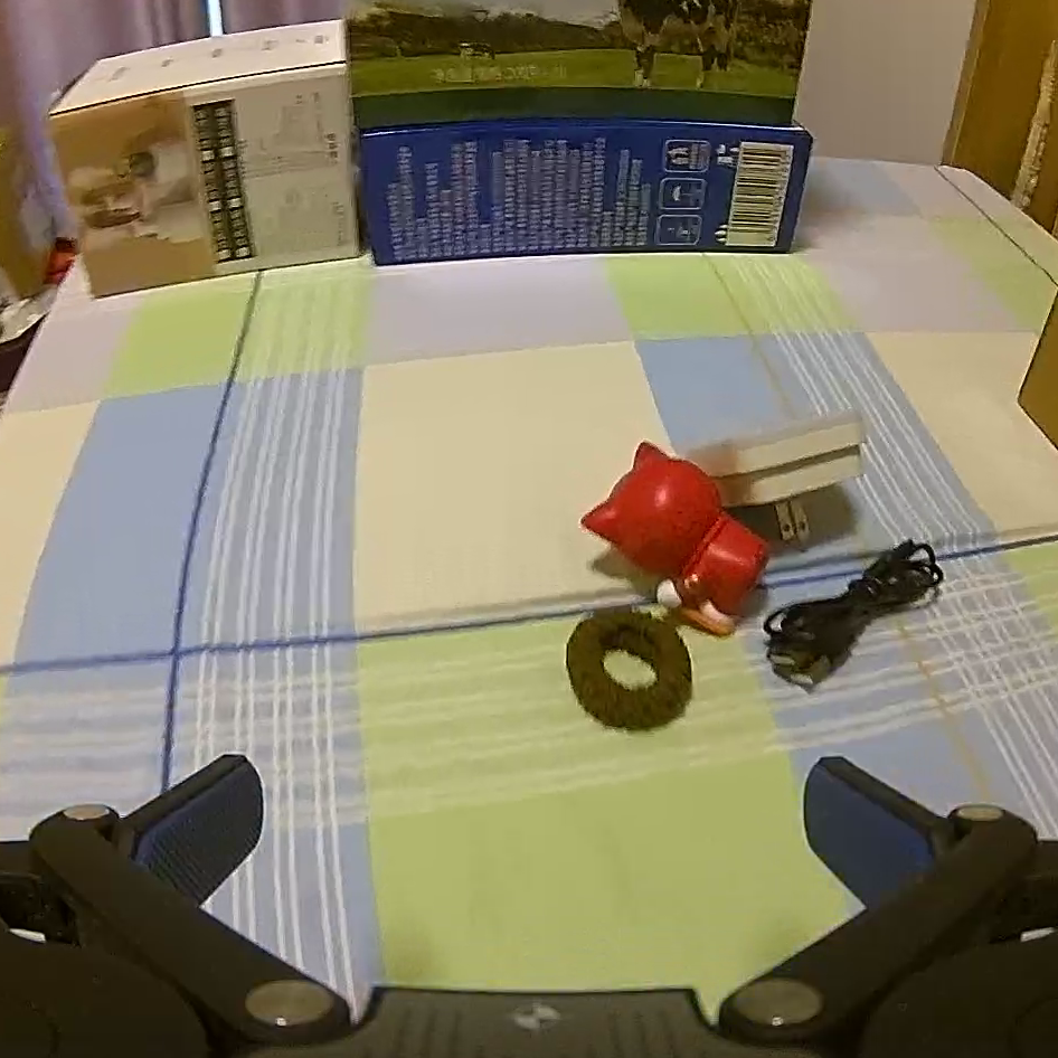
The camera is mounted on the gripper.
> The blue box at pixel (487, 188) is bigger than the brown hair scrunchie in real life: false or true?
true
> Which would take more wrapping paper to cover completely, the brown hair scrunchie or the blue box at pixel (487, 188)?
the blue box
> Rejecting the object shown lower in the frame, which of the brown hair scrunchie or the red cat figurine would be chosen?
the red cat figurine
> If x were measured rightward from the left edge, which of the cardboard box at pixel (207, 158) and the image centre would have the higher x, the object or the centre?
the centre
